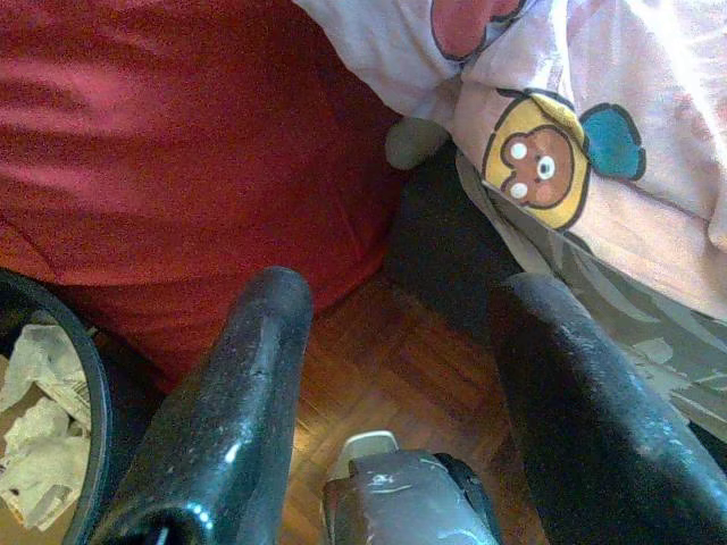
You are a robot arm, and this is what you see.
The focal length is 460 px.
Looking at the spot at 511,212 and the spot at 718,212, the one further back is the spot at 511,212.
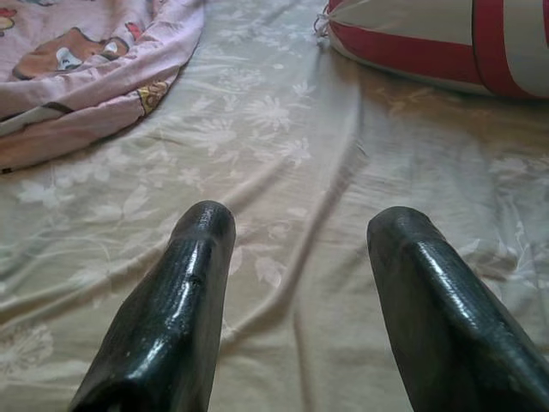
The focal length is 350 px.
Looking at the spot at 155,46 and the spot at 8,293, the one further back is the spot at 155,46.
